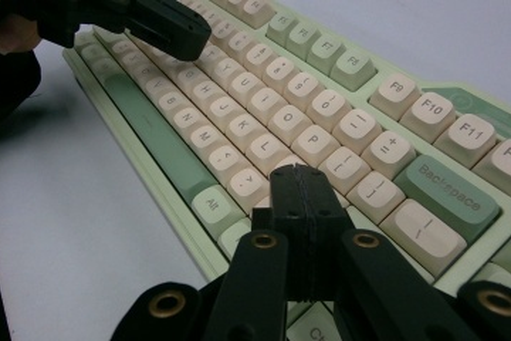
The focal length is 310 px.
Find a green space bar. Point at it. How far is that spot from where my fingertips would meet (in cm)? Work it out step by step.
Where the fingertips would meet: pixel (292, 188), depth ~ 11.2 cm
Green space bar: pixel (189, 176), depth ~ 15.2 cm
Forward = object depth - fingertip depth = 15.2 - 11.2 = 4.0 cm
Right of the fingertips ~ -4.7 cm
Down from the fingertips ~ -0.3 cm
Straight-line distance = sqrt(forward**2 + right**2 + down**2) = sqrt(4.0**2 + (-4.7)**2 + (-0.3)**2) = 6.2 cm
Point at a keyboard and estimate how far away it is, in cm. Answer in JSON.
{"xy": [444, 166], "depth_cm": 12.5}
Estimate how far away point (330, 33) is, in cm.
17.9
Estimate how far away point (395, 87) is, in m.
0.15
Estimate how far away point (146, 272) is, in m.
0.16
